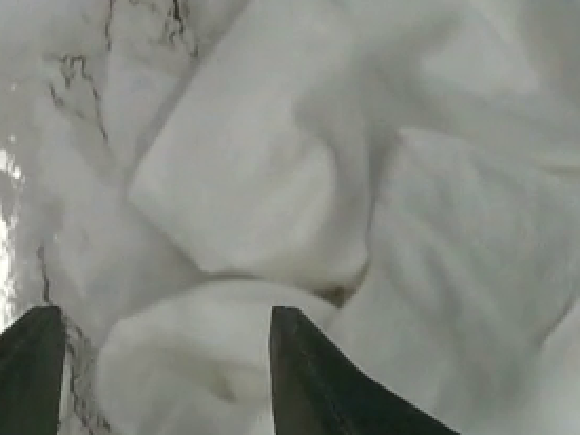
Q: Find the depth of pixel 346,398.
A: 10.2 centimetres, roughly.
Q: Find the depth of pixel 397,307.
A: 21.8 centimetres, roughly.
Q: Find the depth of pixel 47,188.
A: 25.8 centimetres, roughly.
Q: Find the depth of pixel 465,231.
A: 20.2 centimetres, roughly.
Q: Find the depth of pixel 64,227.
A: 26.1 centimetres, roughly.
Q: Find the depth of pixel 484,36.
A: 20.6 centimetres, roughly.
